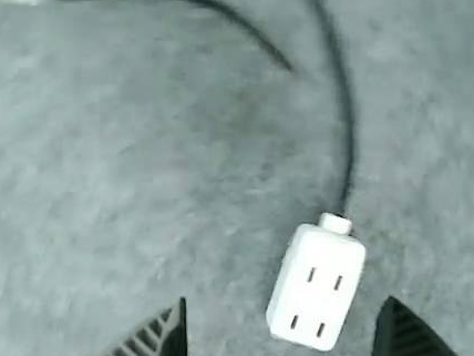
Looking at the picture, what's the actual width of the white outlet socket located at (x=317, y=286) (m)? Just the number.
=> 0.031
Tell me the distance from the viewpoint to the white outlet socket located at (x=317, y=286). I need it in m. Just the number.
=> 0.194
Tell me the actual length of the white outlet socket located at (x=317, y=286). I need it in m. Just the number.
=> 0.053
